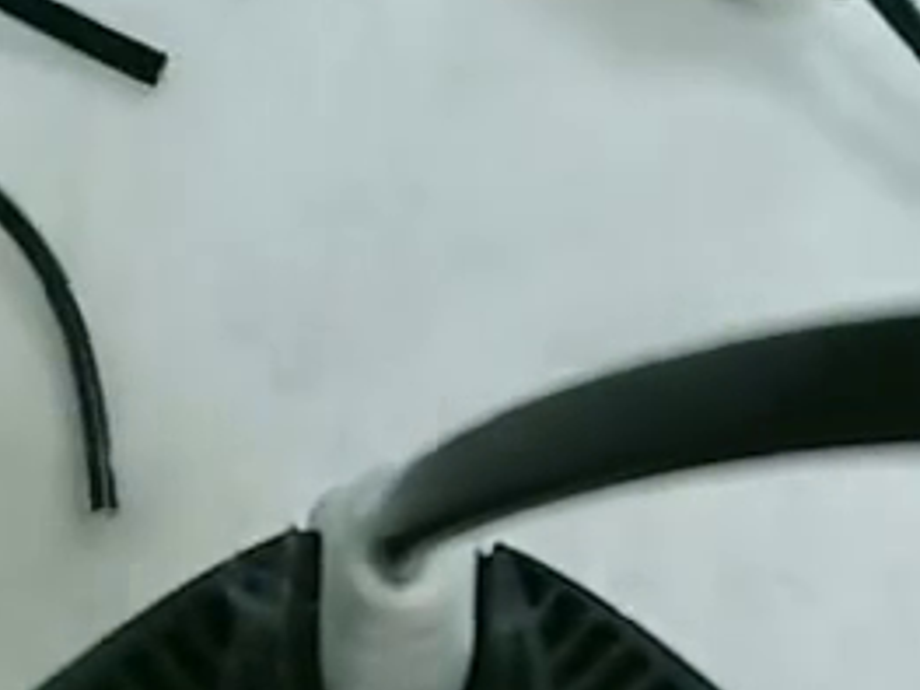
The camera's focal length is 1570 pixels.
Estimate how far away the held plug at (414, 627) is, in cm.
12.2
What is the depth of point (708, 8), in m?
0.225
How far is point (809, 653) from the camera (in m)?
0.193
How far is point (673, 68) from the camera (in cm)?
22.2
